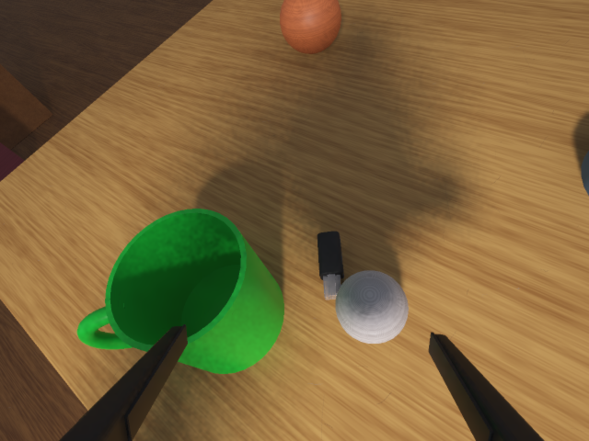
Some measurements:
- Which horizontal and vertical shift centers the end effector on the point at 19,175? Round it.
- 0.34 meters to the left, then 0.03 meters up
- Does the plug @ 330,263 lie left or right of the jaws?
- Right
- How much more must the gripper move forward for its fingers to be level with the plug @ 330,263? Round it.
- 0.10 meters
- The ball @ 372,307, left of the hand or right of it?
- Right
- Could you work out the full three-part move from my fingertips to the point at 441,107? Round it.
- 0.12 meters to the right, then 0.10 meters up, then 0.21 meters forward
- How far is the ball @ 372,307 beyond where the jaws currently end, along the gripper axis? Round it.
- 0.05 meters
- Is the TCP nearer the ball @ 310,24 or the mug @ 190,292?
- The mug
